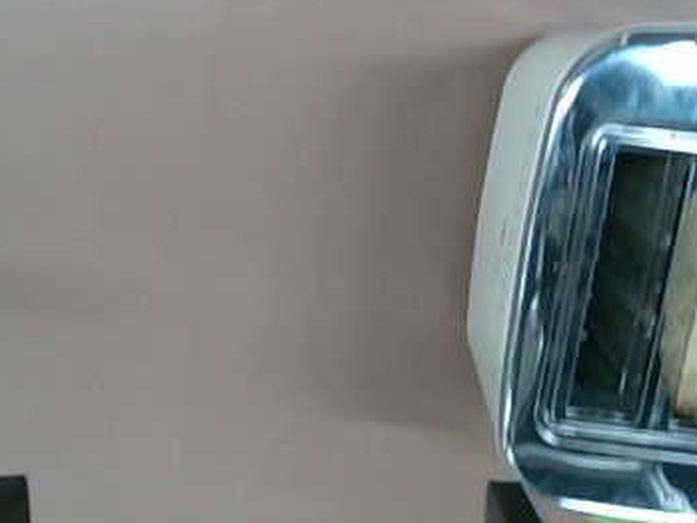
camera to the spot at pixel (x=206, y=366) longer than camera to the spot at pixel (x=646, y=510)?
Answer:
Yep
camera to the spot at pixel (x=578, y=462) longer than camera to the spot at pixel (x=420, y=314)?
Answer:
Nope
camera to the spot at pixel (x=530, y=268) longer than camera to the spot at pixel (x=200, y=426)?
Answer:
Nope
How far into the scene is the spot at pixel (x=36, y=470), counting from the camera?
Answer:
~62.5 cm
